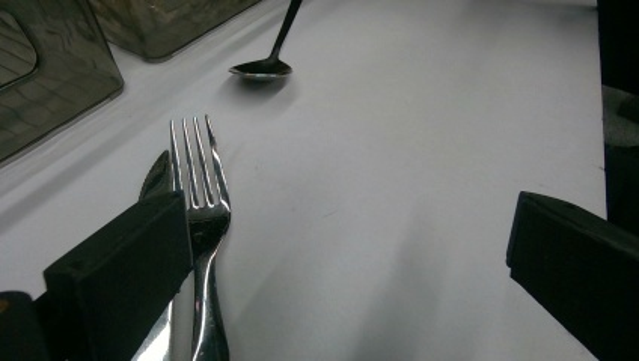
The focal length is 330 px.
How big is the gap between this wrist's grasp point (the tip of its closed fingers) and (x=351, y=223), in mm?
35

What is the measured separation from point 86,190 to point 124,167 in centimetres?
1.8

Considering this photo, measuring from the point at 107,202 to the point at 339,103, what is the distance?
13.2cm

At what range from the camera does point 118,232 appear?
63 mm

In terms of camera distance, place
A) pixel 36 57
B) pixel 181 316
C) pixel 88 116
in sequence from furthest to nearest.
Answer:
pixel 88 116 → pixel 36 57 → pixel 181 316

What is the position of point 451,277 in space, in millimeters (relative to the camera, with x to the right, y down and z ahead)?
(55, 40, 135)

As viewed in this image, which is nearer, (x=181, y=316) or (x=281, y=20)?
(x=181, y=316)

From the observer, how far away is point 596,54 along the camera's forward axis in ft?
0.875

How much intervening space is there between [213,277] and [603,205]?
19.4 cm

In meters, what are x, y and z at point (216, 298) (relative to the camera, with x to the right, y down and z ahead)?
(-0.038, 0.043, 0.120)

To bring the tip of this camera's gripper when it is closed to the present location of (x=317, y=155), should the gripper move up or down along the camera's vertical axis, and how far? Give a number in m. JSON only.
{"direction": "up", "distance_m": 0.020}

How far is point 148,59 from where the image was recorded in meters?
0.204

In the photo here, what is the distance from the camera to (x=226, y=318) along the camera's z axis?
0.383ft

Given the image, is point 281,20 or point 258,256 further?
point 281,20

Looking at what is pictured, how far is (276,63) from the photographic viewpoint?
0.205 meters

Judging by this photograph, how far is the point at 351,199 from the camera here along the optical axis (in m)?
0.155

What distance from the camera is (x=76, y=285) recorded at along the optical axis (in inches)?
1.98

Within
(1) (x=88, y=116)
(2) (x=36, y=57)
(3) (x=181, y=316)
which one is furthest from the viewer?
(1) (x=88, y=116)

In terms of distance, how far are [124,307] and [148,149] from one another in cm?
12.1

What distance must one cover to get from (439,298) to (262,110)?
13.2cm

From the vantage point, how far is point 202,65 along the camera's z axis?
21.0 centimetres

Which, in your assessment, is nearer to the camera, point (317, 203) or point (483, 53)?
point (317, 203)

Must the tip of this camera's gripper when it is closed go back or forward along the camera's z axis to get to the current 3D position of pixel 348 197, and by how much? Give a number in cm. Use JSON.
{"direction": "forward", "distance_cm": 4.2}

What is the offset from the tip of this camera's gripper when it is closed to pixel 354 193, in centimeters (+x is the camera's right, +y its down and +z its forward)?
(0.7, -0.1, 4.4)

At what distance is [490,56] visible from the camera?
0.251 m

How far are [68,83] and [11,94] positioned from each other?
0.077 feet

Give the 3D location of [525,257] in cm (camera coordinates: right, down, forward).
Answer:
(4.8, 1.8, 7.7)
